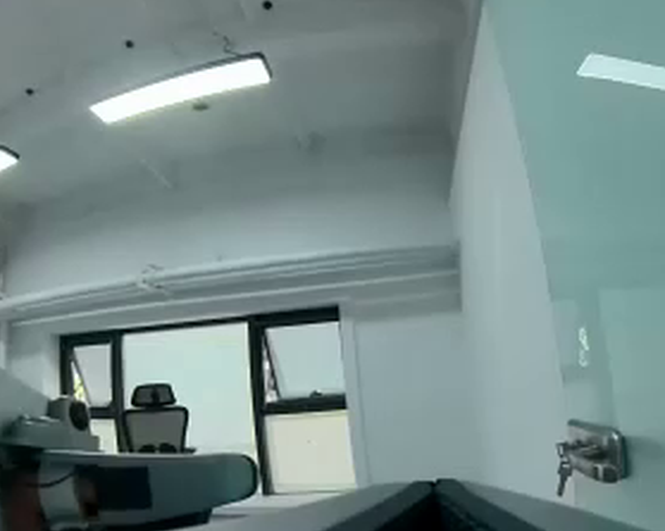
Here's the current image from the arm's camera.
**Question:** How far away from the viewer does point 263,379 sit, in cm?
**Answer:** approximately 319 centimetres

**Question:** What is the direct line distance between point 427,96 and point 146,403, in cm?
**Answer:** approximately 320 centimetres

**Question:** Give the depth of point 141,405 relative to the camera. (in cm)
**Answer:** approximately 255 centimetres

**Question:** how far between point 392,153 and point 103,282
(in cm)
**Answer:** approximately 268 centimetres

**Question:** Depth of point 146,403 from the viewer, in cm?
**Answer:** approximately 257 centimetres

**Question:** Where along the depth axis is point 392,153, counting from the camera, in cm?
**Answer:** approximately 314 centimetres

